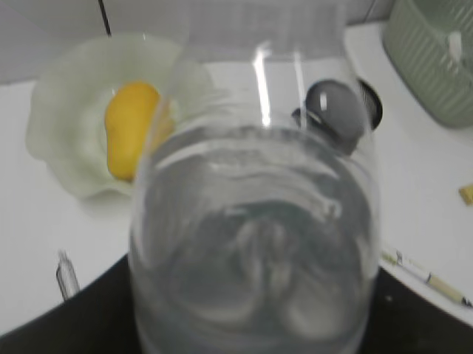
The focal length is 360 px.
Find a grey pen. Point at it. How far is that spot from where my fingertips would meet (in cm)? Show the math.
Where the fingertips would meet: pixel (245, 270), depth ≈ 12.0 cm
Grey pen: pixel (66, 276), depth ≈ 36.1 cm
Forward = object depth - fingertip depth = 36.1 - 12.0 = 24.1 cm
Right of the fingertips ≈ -17.0 cm
Down from the fingertips ≈ 7.7 cm
Total distance = √(forward² + right² + down²) = √(24.1² + (-17.0)² + 7.7²) = 30.5 cm
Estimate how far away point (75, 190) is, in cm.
35.7
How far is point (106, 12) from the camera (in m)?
0.425
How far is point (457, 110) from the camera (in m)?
0.455
